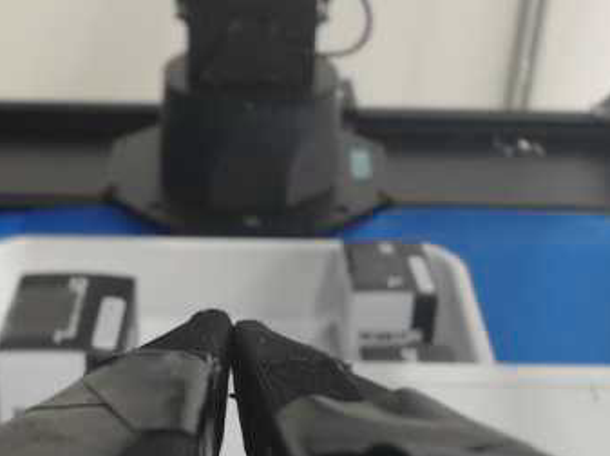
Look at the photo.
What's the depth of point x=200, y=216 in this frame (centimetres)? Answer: The camera is 72.9 centimetres from point x=200, y=216.
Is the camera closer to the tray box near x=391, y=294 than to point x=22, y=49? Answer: Yes.
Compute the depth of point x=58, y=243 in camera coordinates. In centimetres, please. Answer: 64.6 centimetres, roughly.
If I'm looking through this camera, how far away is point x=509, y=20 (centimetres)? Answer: Its depth is about 158.0 centimetres.
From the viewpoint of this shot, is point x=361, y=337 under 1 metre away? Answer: Yes.
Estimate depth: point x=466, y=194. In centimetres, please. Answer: About 80.4 centimetres.
